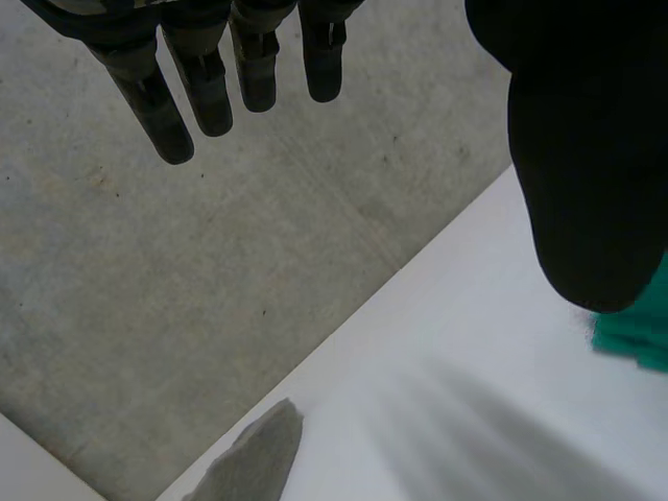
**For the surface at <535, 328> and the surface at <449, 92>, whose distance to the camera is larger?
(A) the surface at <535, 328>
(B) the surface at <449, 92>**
B

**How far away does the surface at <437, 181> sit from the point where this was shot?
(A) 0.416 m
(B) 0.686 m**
B

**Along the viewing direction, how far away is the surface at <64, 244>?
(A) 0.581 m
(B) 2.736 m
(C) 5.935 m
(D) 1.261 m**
A

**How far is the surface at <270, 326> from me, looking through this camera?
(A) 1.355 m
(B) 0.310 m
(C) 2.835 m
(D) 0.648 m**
D

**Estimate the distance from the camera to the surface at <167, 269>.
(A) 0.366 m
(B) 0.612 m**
B

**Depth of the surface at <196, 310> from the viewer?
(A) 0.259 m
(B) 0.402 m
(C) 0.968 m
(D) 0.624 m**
D

